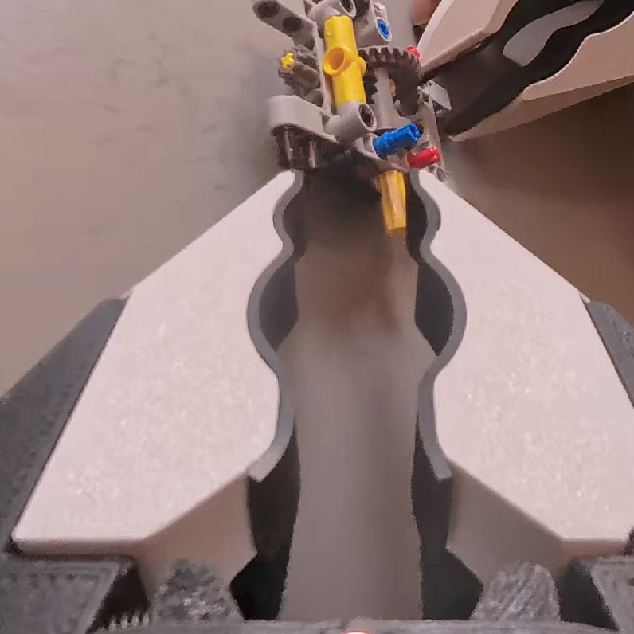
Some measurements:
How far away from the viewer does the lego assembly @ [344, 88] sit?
Maybe 146 mm.

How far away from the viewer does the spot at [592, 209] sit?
Maybe 253 mm.

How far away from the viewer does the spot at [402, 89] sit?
Maybe 171 mm.

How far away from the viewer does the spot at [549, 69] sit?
Maybe 181 mm.

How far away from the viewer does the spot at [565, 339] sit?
Maybe 87 mm.

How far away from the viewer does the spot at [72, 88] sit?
Maybe 142 mm.

